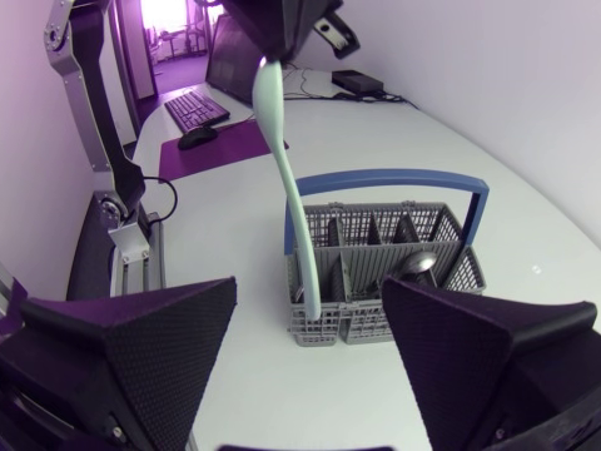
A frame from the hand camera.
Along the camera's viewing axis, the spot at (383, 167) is 649 mm out.
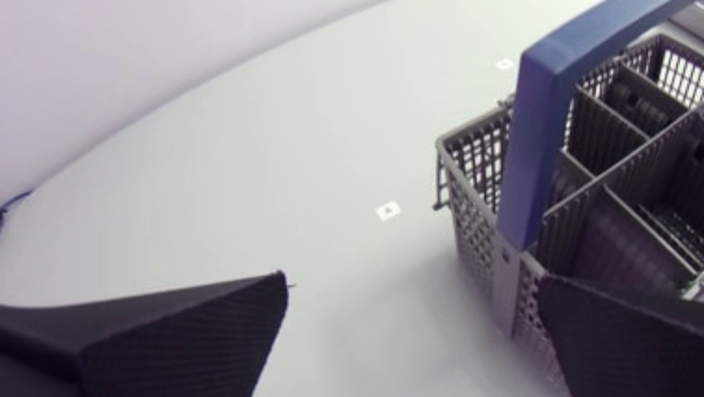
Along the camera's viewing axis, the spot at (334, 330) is 297 mm out.
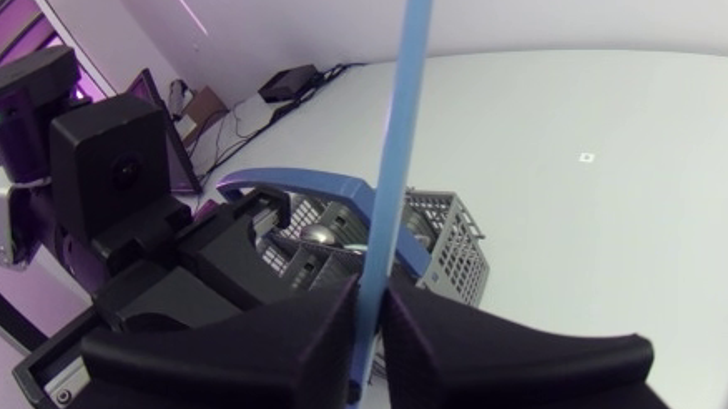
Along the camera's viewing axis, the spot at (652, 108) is 377 mm out.
